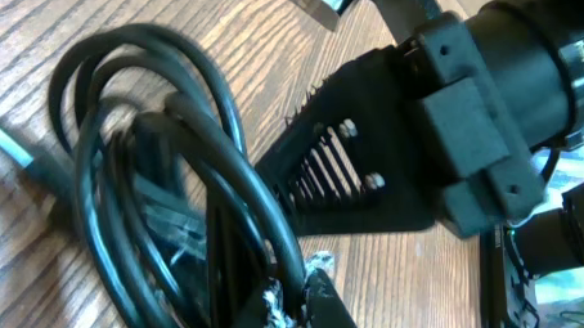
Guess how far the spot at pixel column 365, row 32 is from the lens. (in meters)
0.463 m.
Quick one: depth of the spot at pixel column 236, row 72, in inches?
11.5 in.
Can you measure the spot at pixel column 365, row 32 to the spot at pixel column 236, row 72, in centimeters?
22.6 cm.
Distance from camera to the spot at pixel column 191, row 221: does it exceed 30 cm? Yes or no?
No.
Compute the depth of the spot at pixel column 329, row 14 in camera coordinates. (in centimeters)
15.9 cm.
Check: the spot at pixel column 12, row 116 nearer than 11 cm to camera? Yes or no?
No.
